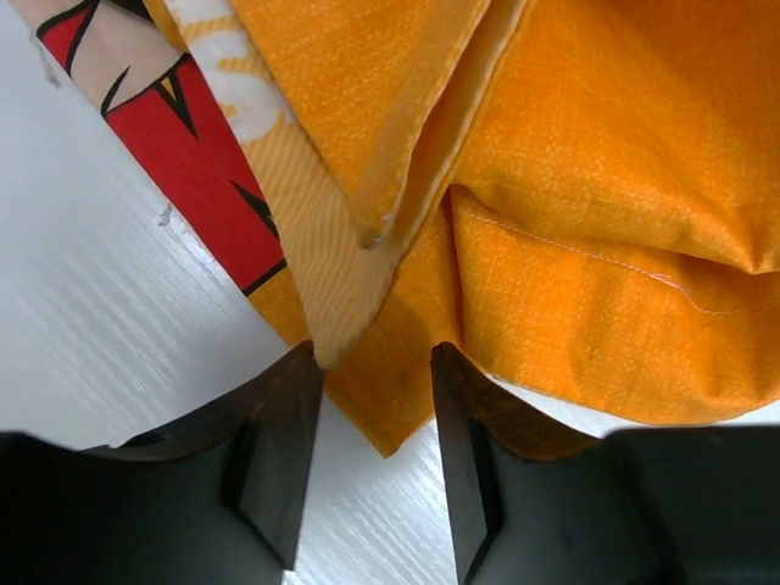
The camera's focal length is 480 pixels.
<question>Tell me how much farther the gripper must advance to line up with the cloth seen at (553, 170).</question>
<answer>1.6 cm</answer>
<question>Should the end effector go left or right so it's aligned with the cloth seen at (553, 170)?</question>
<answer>Right</answer>
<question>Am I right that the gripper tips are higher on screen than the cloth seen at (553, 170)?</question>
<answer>No</answer>
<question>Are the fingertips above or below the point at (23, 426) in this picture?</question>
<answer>Above</answer>
